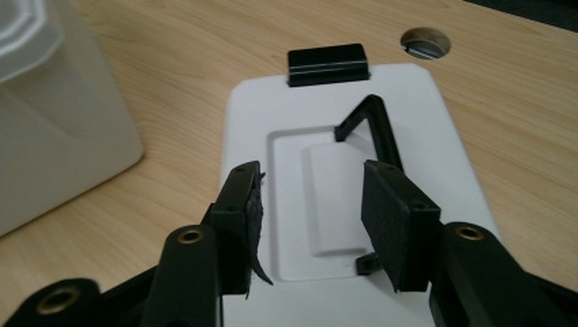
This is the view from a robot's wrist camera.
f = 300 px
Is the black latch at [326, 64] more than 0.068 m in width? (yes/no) no
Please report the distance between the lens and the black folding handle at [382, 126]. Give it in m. 0.18
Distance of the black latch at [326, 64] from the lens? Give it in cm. 24
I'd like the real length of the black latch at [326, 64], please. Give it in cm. 6
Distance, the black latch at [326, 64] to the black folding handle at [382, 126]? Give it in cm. 9
